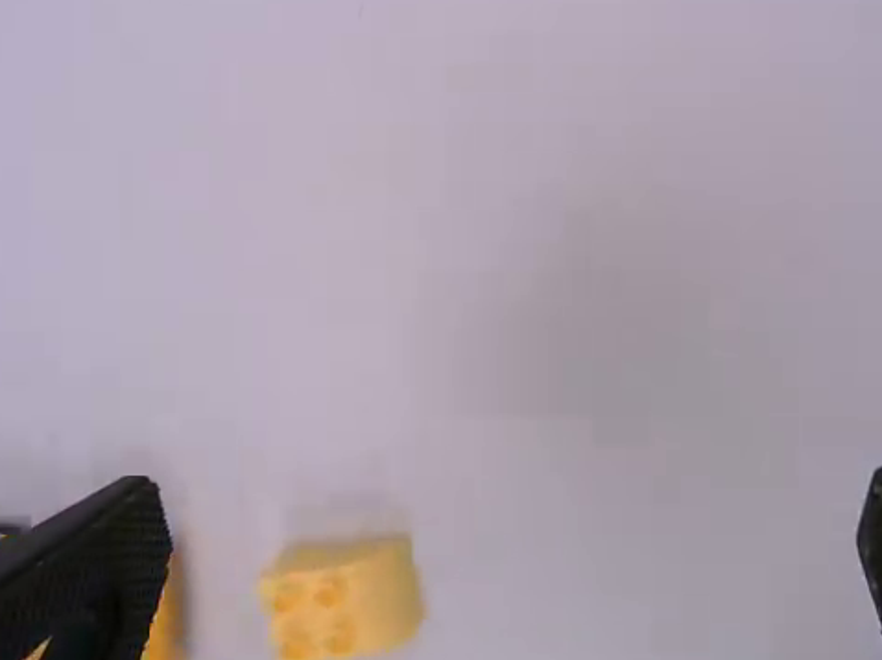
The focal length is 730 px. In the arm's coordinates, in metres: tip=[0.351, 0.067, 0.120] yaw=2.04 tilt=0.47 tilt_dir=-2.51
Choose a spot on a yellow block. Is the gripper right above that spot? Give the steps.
Yellow block: pixel (342, 600)
Going straight down, the gripper lands at: (550, 351)
Offset right in the picture ≈ -0.070 m
Offset up in the picture ≈ -0.082 m
Picture right, in the arm's axes = (cos(yaw), sin(yaw)) = (cos(2.04), sin(2.04)) = (-0.452, 0.892)
Picture up, in the arm's axes = (-sin(yaw), cos(yaw)) = (-0.892, -0.452)
Move = offset right · picture right + offset up · picture up = -0.070 · (-0.452, 0.892) + (-0.082) · (-0.892, -0.452) = (0.105, -0.025) m
Target = tip + move = (0.351, 0.067) + (0.105, -0.025) = (0.456, 0.042) m
Distance to move = √(0.105² + (-0.025)²) = 0.108 m
Lined up (within 0.02 m)? 0.108 ≥ 0.02, so no
